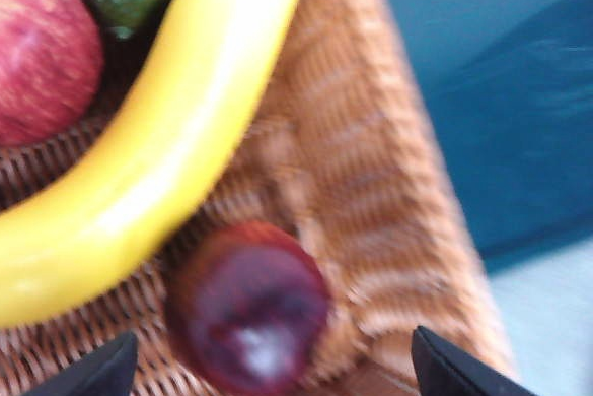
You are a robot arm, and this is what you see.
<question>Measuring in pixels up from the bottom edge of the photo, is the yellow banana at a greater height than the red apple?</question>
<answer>no</answer>
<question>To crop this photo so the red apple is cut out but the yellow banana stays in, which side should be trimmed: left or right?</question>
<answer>left</answer>
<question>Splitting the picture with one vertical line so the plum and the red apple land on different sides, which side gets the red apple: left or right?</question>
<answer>left</answer>
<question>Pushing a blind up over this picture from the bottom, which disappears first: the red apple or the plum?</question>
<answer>the plum</answer>
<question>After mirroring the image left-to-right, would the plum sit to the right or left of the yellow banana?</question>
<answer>left</answer>
